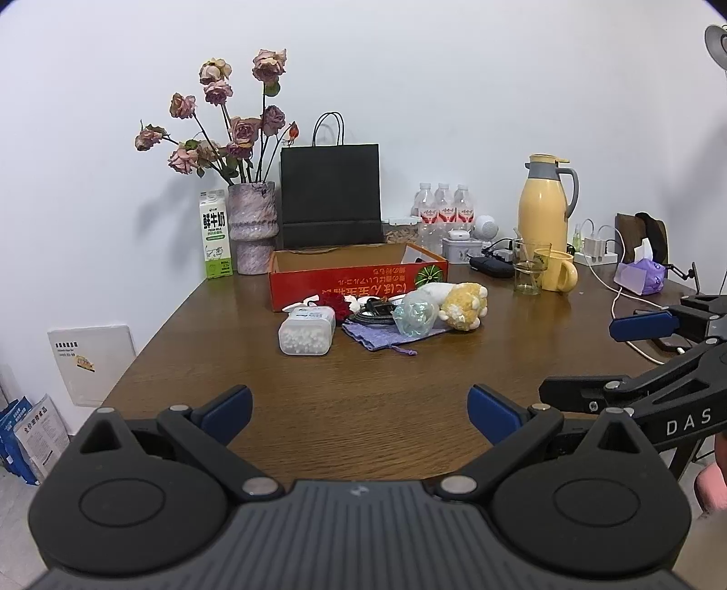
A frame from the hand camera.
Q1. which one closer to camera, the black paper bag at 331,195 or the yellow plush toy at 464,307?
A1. The nearer one is the yellow plush toy.

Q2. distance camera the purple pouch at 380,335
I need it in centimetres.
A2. It's roughly 46.7 cm from the lens.

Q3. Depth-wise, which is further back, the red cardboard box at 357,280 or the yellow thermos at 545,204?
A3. The yellow thermos is the more distant one.

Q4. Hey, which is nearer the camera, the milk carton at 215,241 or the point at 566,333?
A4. The point at 566,333, I think.

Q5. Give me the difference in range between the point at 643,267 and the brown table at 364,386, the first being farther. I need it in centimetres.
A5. The gap is 24.2 cm.

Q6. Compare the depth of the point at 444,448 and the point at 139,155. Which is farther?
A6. The point at 139,155 is farther.

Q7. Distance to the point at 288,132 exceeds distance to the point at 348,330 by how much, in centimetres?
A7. The gap is 18.9 cm.

